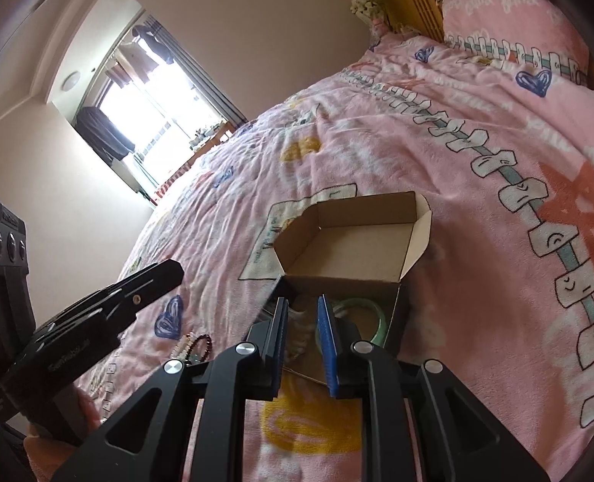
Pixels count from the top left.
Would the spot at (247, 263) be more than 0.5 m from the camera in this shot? No
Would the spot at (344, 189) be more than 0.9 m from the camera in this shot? No
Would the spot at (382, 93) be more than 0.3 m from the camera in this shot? Yes
